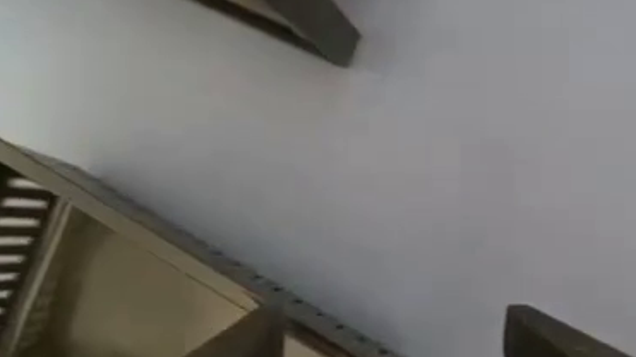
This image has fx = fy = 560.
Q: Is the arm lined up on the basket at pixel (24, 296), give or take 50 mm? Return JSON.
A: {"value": false}
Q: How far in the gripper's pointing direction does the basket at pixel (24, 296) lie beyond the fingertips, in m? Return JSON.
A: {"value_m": 0.075}
